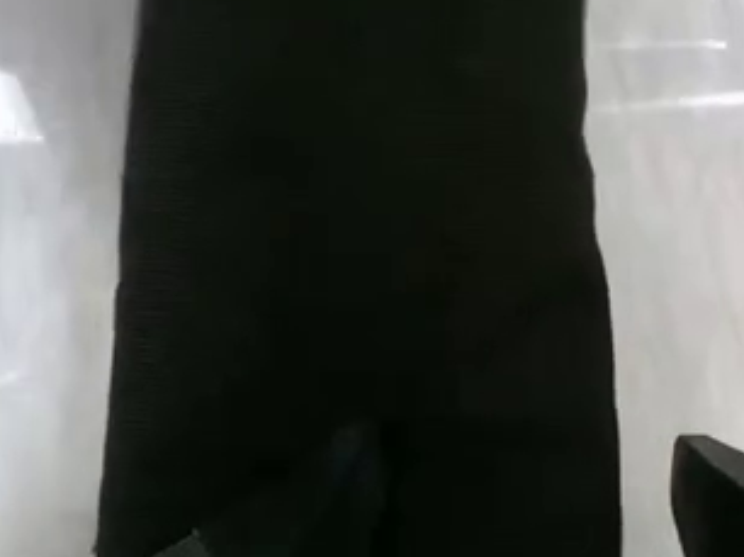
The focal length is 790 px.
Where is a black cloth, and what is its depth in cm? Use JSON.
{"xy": [361, 268], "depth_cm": 11.0}
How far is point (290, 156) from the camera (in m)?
0.111
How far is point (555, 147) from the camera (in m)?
0.122
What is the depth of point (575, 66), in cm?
12.6
